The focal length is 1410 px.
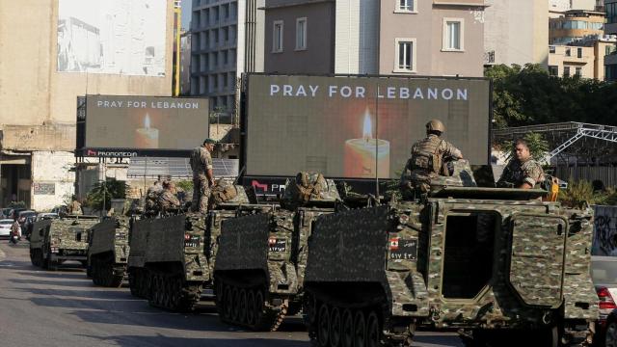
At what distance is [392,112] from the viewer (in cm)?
4688

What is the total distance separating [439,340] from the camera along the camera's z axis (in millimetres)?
19406

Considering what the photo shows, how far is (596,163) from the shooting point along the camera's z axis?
60531 millimetres

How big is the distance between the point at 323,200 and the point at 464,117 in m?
27.6

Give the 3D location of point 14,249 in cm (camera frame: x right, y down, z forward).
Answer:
(-1269, 327, 6106)

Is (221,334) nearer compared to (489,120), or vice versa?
(221,334)

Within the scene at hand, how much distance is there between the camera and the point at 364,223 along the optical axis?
48.9ft

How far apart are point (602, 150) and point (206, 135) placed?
1010 inches

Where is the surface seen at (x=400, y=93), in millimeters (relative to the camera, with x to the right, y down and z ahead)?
(3090, -2701, 47406)

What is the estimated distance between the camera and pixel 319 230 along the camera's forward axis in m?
17.2

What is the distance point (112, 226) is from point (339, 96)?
17.1 meters

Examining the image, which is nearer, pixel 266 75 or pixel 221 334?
pixel 221 334

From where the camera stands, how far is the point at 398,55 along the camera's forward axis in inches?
2918

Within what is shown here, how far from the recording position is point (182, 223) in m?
23.2

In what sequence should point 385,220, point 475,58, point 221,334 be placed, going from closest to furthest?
point 385,220, point 221,334, point 475,58

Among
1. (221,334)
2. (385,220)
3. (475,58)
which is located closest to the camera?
(385,220)

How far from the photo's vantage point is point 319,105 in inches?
1860

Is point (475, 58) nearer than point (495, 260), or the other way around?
point (495, 260)

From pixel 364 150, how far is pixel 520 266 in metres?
32.7

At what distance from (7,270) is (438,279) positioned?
86.8ft

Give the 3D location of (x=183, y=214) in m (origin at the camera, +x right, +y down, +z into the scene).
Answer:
(-2.06, 0.68, 23.30)

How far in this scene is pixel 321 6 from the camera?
74.8m

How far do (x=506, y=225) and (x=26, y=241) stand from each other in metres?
61.5
